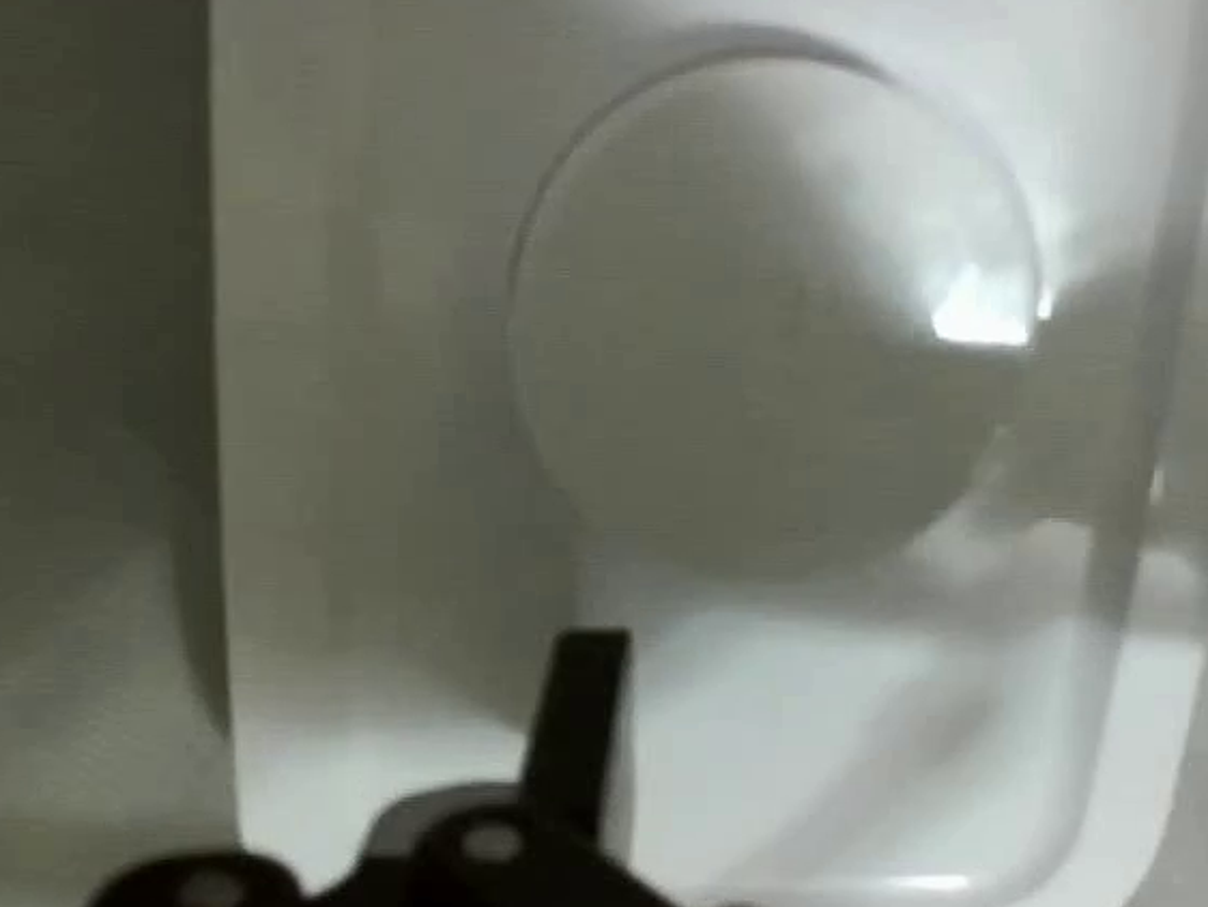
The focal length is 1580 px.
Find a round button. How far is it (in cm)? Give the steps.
Location: (781, 282)
Opposite edges: (693, 569), (842, 66)
Span in the image = √((842 − 693)² + (569 − 66)²) = 525 px
Actual span ≈ 6.3 cm
Distance from the camera = focal length × actual span ÷ span in the image = 1580 × 6.3 ÷ 525 = 19.0 cm
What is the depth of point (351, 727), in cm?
19.7
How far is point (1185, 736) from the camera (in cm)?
21.2
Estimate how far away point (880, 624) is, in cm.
20.3
